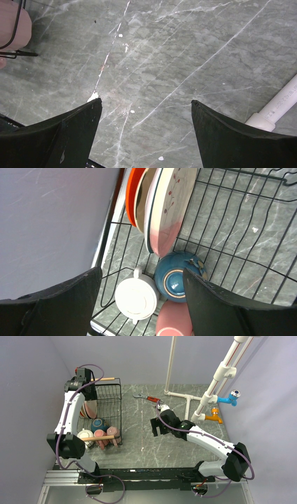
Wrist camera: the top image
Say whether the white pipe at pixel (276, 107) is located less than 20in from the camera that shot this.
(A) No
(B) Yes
(B)
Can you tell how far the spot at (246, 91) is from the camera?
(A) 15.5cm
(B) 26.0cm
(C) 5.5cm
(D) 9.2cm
(B)
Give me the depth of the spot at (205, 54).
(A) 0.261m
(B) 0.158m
(A)
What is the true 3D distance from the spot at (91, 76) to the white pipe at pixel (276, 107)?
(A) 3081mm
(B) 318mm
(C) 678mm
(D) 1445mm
(B)
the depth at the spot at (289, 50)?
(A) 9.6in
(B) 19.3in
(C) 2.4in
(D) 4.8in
(A)
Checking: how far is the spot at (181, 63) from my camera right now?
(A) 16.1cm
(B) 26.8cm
(B)
